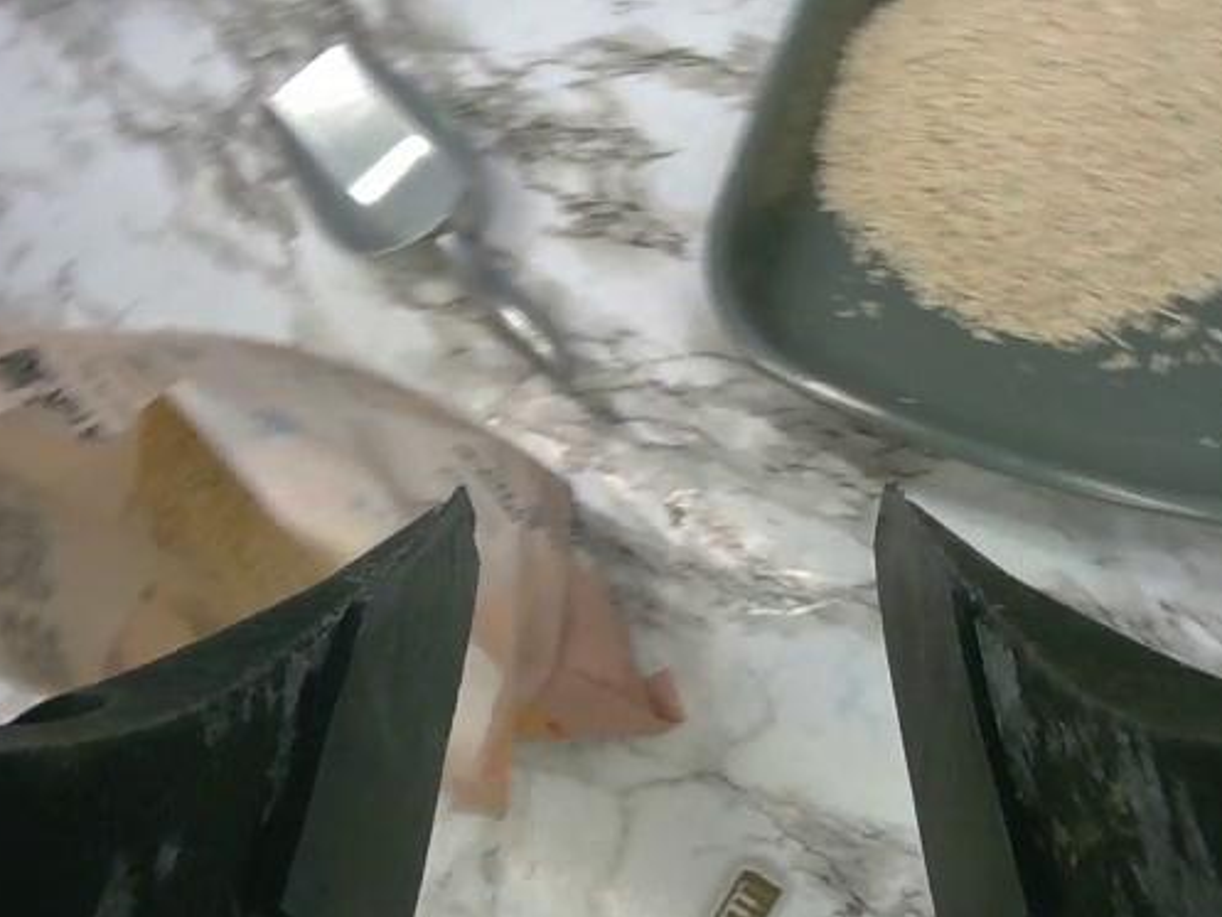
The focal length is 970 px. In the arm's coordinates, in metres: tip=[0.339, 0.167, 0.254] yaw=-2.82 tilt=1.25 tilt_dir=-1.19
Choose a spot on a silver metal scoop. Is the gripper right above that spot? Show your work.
Silver metal scoop: pixel (389, 173)
Spot straight below the gripper: (815, 669)
Offset right in the image ≈ -0.200 m
Offset up in the image ≈ 0.245 m
Image right, in the arm's axes = (cos(yaw), sin(yaw)) = (cos(-2.82), sin(-2.82)) = (-0.949, -0.316)
Image up, in the arm's axes = (-sin(yaw), cos(yaw)) = (0.316, -0.949)
Move = offset right × image right + offset up × image up = -0.200 × (-0.949, -0.316) + 0.245 × (0.316, -0.949) = (0.267, -0.169) m
Goal = tip + move = (0.339, 0.167) + (0.267, -0.169) = (0.606, -0.002) m
Distance to move = √(0.267² + (-0.169)²) = 0.316 m
Lined up (within 0.02 m)? 0.316 ≥ 0.02, so no
